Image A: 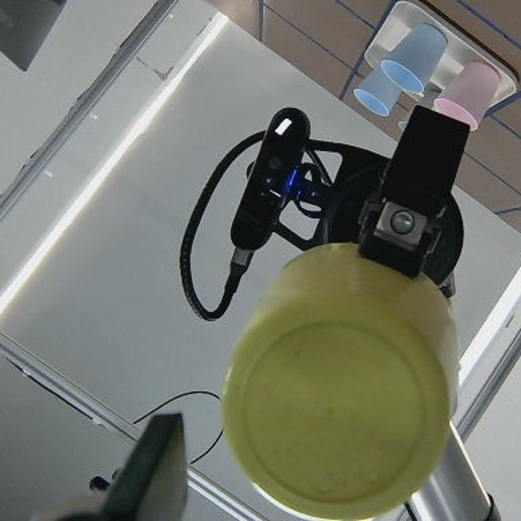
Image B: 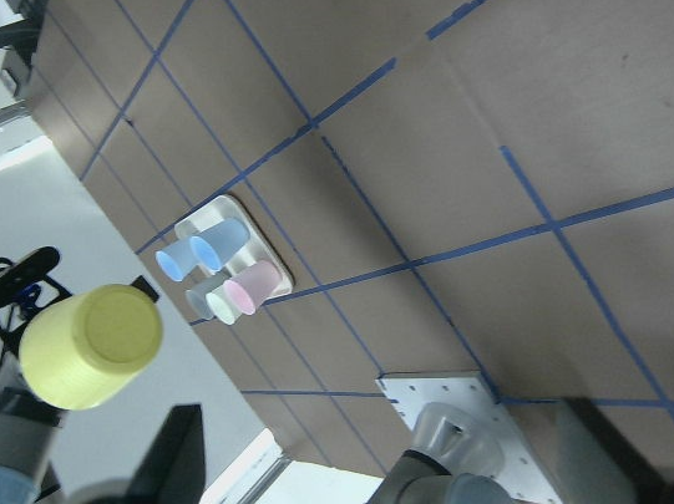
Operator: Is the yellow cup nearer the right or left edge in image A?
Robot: right
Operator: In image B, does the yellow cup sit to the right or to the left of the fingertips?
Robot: left
